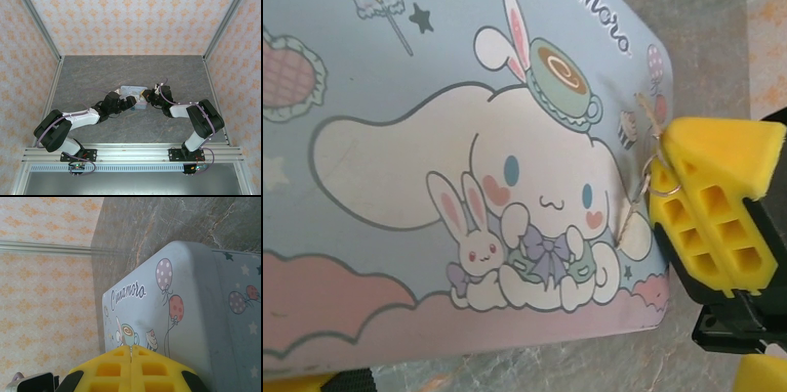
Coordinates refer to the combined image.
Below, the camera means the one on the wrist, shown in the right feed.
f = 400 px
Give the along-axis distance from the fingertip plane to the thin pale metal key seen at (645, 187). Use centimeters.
The thin pale metal key seen at (645, 187): 7.3 centimeters.
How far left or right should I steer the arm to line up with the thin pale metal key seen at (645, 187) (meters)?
Approximately 0.034 meters to the right.
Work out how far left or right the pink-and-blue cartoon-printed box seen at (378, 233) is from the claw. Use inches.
1.3 inches to the left to line up with the pink-and-blue cartoon-printed box seen at (378, 233).
